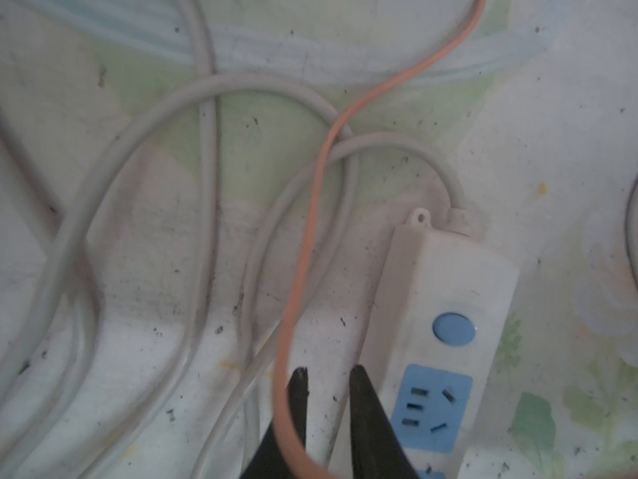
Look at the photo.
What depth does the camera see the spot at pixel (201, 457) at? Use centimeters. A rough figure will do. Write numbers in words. twelve centimetres
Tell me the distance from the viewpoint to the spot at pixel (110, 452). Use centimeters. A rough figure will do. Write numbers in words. twelve centimetres
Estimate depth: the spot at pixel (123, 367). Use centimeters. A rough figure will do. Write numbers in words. twelve centimetres
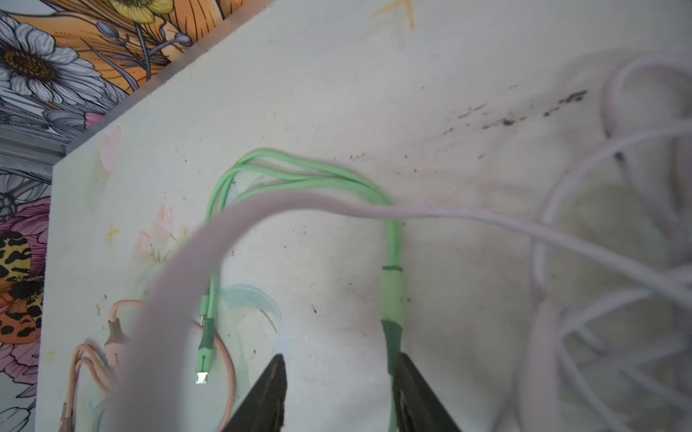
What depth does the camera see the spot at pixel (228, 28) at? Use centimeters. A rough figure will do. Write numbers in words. twenty-one centimetres
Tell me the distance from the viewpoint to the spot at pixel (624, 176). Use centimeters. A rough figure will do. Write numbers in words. eight centimetres
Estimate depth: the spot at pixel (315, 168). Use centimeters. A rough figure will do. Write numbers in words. fourteen centimetres
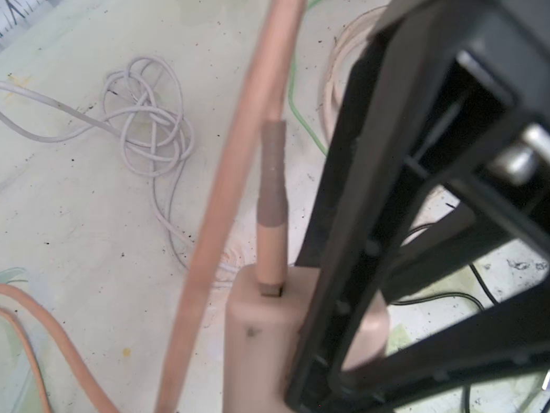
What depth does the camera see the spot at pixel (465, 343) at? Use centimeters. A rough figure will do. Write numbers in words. seven centimetres
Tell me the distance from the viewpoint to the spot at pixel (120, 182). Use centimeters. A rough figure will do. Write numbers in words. thirty centimetres
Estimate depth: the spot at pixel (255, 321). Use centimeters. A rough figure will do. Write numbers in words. eight centimetres
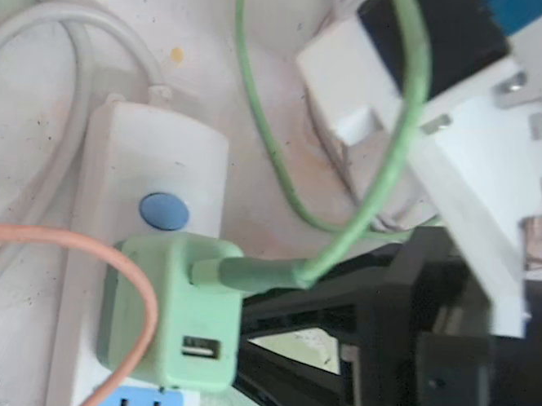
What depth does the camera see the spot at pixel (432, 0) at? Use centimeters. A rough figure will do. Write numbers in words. sixteen centimetres
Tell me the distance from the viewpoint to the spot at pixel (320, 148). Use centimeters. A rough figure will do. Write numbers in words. twenty-nine centimetres
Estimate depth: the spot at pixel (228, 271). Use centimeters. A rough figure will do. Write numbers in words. fourteen centimetres
